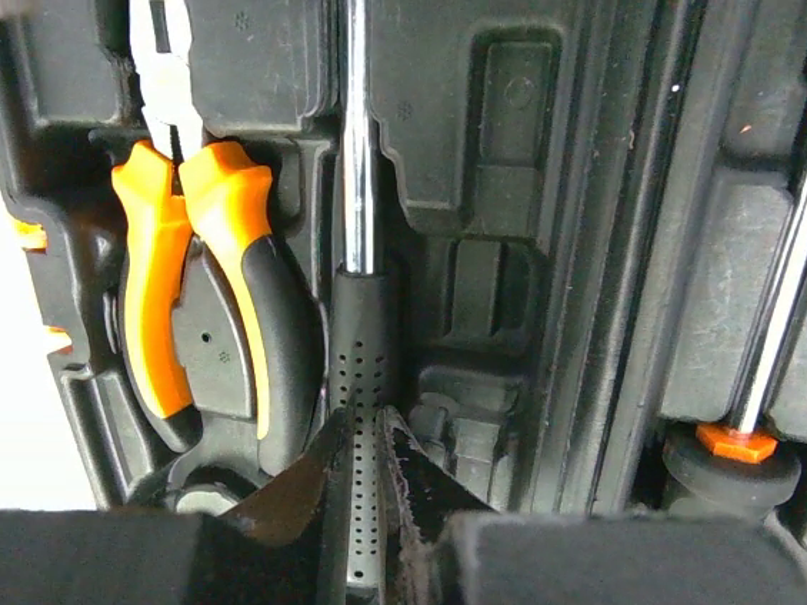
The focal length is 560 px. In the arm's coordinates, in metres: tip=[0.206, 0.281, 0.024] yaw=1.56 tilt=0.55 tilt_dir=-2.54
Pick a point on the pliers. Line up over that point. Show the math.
Pliers: pixel (222, 203)
Spot straight below the gripper: (365, 418)
Offset right in the image ≈ -0.034 m
Offset up in the image ≈ 0.056 m
Image right, in the arm's axes = (cos(yaw), sin(yaw)) = (cos(1.56), sin(1.56)) = (0.011, 1.000)
Image up, in the arm's axes = (-sin(yaw), cos(yaw)) = (-1.000, 0.011)
Move = offset right × image right + offset up × image up = -0.034 × (0.011, 1.000) + 0.056 × (-1.000, 0.011) = (-0.056, -0.033) m
New position = tip + move = (0.206, 0.281) + (-0.056, -0.033) = (0.150, 0.248) m
Length of the move = √((-0.056)² + (-0.033)²) = 0.065 m
Lined up to begin with (within 0.02 m)? 0.065 ≥ 0.02, so no
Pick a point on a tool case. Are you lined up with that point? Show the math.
Tool case: pixel (593, 160)
Spot straight below the gripper: (365, 418)
Offset right in the image ≈ 0.047 m
Offset up in the image ≈ 0.069 m
Image right, in the arm's axes = (cos(yaw), sin(yaw)) = (cos(1.56), sin(1.56)) = (0.011, 1.000)
Image up, in the arm's axes = (-sin(yaw), cos(yaw)) = (-1.000, 0.011)
Move = offset right × image right + offset up × image up = 0.047 × (0.011, 1.000) + 0.069 × (-1.000, 0.011) = (-0.068, 0.048) m
New position = tip + move = (0.206, 0.281) + (-0.068, 0.048) = (0.138, 0.329) m
Length of the move = √((-0.068)² + 0.048²) = 0.083 m
Lined up (within 0.02 m)? 0.083 ≥ 0.02, so no
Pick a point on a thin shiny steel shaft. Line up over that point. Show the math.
Thin shiny steel shaft: pixel (796, 243)
Spot straight below the gripper: (365, 418)
Offset right in the image ≈ 0.083 m
Offset up in the image ≈ 0.055 m
Image right, in the arm's axes = (cos(yaw), sin(yaw)) = (cos(1.56), sin(1.56)) = (0.011, 1.000)
Image up, in the arm's axes = (-sin(yaw), cos(yaw)) = (-1.000, 0.011)
Move = offset right × image right + offset up × image up = 0.083 × (0.011, 1.000) + 0.055 × (-1.000, 0.011) = (-0.054, 0.084) m
New position = tip + move = (0.206, 0.281) + (-0.054, 0.084) = (0.152, 0.365) m
Length of the move = √((-0.054)² + 0.084²) = 0.100 m
Lined up to begin with (within 0.02 m)? 0.100 ≥ 0.02, so no
